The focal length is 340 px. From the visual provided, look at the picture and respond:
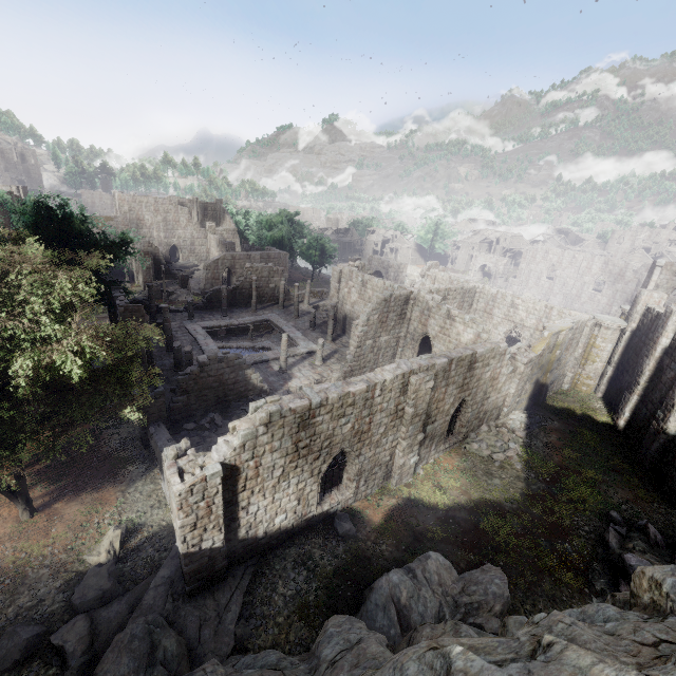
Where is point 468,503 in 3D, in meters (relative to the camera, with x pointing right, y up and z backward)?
(6.29, -7.97, -16.30)

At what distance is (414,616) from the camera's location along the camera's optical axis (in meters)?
10.2

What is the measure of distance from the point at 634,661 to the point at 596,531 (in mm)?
14125

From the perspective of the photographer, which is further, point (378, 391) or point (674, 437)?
point (674, 437)

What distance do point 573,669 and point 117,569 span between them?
1477cm

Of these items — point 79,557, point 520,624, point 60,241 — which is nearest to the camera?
point 520,624

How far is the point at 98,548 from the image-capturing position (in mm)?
13195

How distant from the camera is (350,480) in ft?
50.0

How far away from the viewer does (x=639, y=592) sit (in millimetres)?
5941

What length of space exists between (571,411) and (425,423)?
1452 centimetres

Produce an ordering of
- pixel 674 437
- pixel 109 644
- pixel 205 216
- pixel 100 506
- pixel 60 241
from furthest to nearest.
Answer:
pixel 205 216 → pixel 60 241 → pixel 674 437 → pixel 100 506 → pixel 109 644

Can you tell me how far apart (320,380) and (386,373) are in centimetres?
1210

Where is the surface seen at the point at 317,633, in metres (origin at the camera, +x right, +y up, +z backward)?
(-0.67, -9.59, -10.98)

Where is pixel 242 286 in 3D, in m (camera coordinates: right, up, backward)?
(-11.23, 6.02, -39.72)

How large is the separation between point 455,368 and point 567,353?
1493 cm

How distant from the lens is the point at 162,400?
719 inches

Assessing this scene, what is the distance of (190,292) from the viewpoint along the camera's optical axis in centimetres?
4812

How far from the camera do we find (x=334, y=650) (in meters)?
7.66

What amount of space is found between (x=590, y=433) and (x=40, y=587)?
28.1 m

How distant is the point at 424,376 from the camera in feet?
48.6

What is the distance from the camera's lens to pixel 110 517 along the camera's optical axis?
14.6 metres

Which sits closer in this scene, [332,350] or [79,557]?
[79,557]

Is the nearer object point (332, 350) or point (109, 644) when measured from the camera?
point (109, 644)
